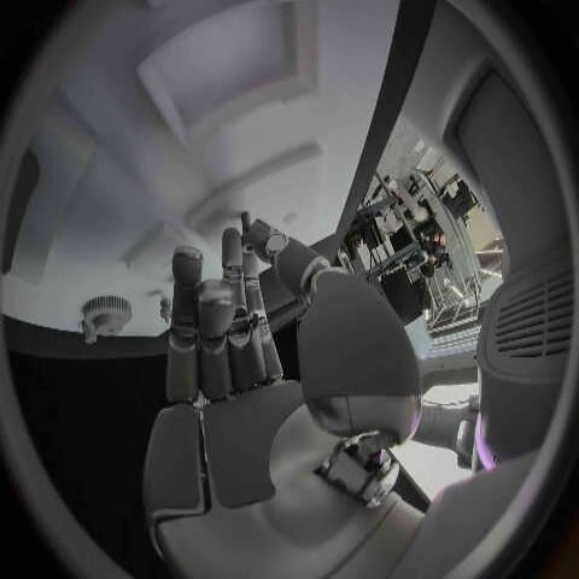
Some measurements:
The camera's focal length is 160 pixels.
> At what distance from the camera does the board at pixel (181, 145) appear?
6 cm
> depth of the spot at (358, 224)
104 cm
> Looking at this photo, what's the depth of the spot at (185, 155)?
7 cm
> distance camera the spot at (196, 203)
10 cm
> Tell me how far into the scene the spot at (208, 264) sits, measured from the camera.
17 cm
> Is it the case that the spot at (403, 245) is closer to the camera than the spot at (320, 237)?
Nope
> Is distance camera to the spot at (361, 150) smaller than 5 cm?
Nope
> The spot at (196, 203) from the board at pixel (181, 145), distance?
4 cm
